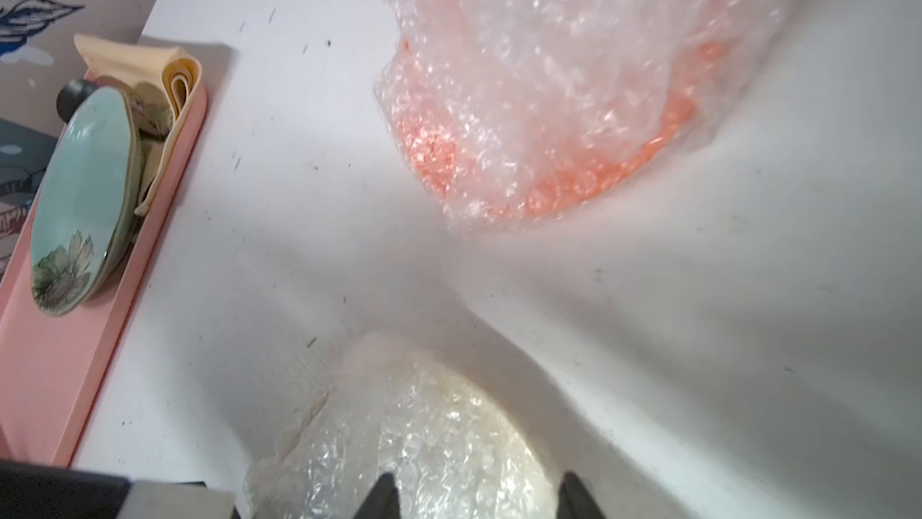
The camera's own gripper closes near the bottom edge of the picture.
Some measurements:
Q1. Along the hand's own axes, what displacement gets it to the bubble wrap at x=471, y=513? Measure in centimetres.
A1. 0.3 centimeters left, then 5.3 centimeters down, then 3.1 centimeters forward.

